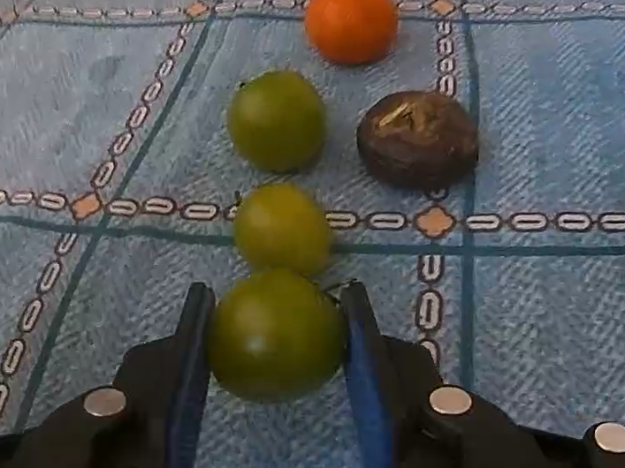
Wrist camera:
The vertical direction in the picture that takes the green fruit located at (277, 335) to the small orange located at (352, 21) is up.
Since the green fruit located at (277, 335) won't move, the dark brown fruit located at (418, 139) must go to the left in the image to meet it.
As the camera sees it, getting the dark brown fruit located at (418, 139) to the small orange located at (352, 21) takes a move of 1cm to the left, 5cm up and 4cm forward.
